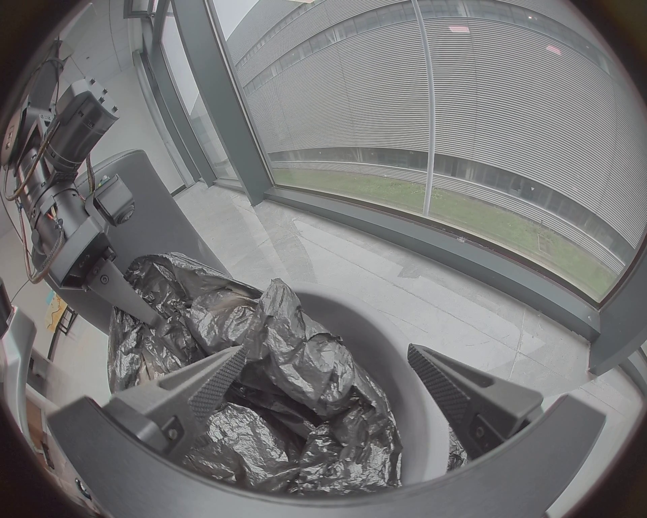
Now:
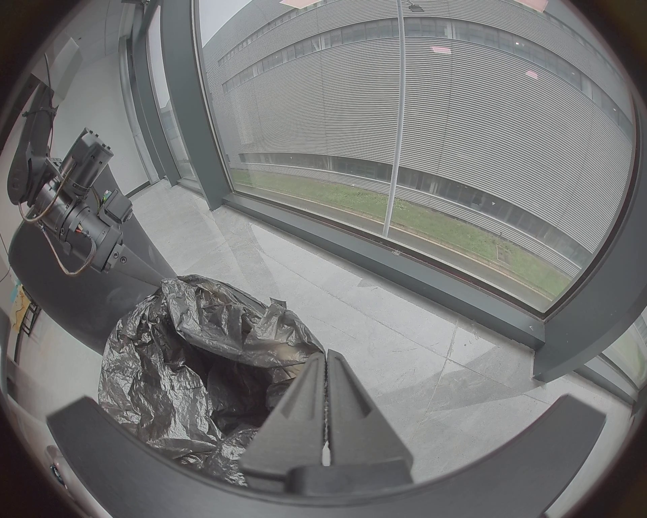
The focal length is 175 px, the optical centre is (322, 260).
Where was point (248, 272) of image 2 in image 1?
[302, 265]
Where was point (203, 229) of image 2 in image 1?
[247, 224]
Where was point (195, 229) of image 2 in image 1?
[239, 224]
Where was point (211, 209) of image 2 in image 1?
[253, 205]
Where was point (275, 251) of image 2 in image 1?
[328, 242]
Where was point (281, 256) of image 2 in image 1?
[337, 247]
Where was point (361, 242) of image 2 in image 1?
[422, 230]
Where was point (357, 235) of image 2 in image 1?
[416, 222]
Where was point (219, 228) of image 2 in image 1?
[264, 222]
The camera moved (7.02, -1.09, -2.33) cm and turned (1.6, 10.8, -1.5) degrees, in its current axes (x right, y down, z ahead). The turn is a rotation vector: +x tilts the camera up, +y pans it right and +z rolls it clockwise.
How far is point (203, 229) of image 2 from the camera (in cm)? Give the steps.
In image 1: (247, 224)
Lens distortion: too large to triangulate
Estimated depth ≈ 66.9 cm
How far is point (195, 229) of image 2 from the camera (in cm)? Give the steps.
In image 1: (239, 224)
Lens distortion: too large to triangulate
Estimated depth ≈ 67.9 cm
